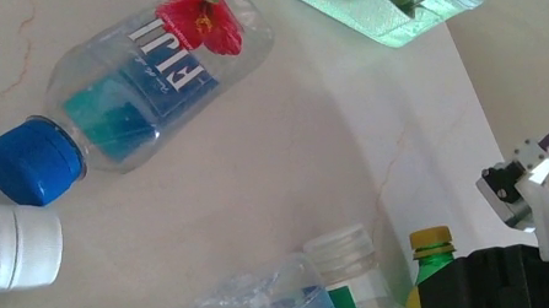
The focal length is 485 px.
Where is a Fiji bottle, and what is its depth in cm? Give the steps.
Pixel: (156, 76)
Opposite edges: (83, 44), (164, 141)
Span in the image = sqrt((164 - 83)^2 + (141 - 44)^2) = 126 px
Actual span ≈ 5.1 cm
Depth = focal length * actual span / span in the image = 485 * 5.1 / 126 = 19.6 cm
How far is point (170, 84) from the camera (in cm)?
21.3
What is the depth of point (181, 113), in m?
0.220
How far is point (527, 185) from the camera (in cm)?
30.1
